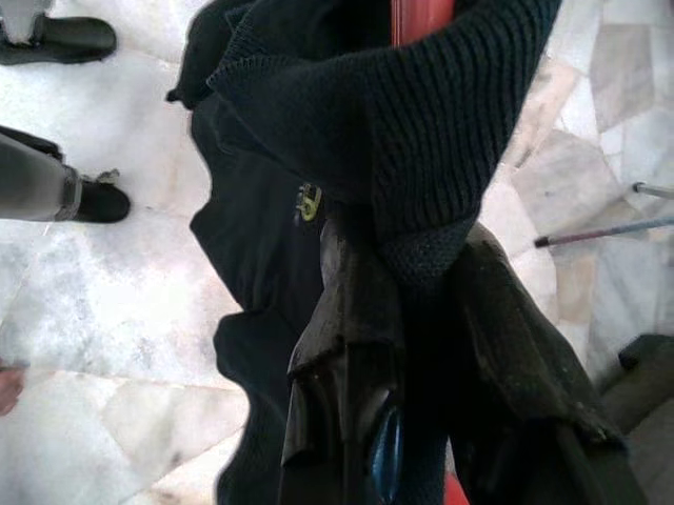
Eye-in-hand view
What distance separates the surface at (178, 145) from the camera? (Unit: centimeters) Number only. 78.7
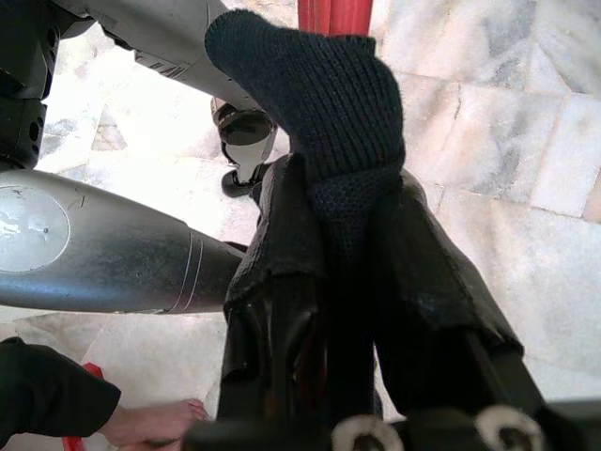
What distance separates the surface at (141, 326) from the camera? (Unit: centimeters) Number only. 85.3
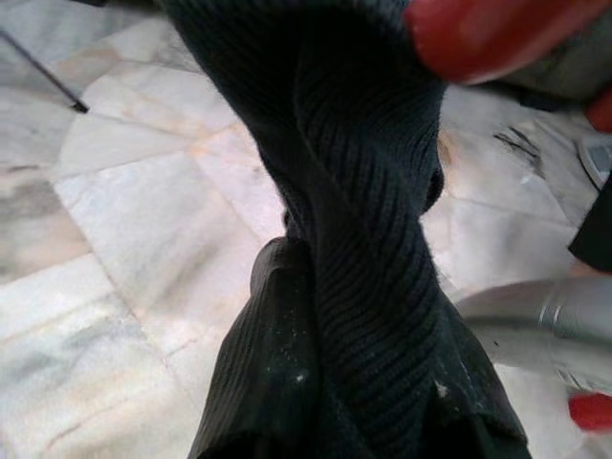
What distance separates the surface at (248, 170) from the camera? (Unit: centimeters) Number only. 101.8
